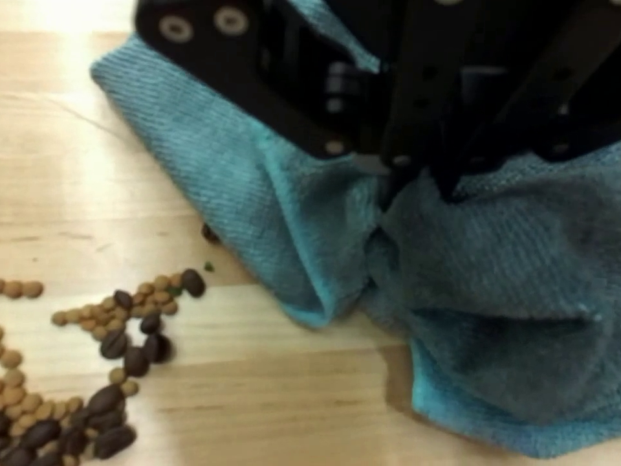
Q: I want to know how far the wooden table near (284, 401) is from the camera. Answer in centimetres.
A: 21.2 cm.
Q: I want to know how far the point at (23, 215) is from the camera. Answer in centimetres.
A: 21.5 cm.
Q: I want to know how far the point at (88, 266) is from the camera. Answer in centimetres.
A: 21.4 cm.
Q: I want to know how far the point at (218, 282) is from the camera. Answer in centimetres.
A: 21.9 cm.
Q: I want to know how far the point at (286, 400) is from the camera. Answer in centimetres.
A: 21.2 cm.
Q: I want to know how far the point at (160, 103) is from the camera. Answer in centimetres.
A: 20.5 cm.
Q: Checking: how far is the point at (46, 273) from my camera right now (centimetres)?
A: 21.1 cm.
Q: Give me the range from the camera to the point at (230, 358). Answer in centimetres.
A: 21.3 cm.
